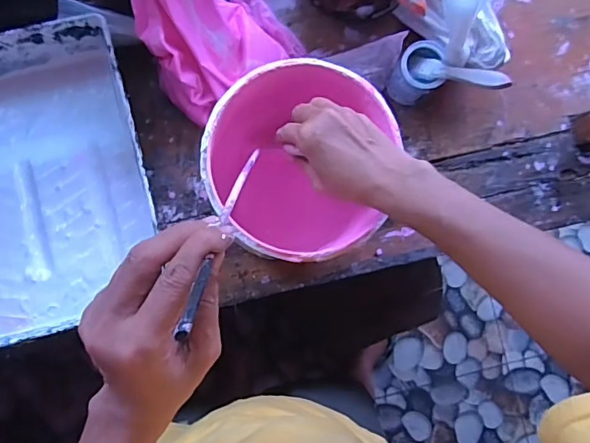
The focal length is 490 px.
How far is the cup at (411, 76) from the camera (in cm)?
59.8
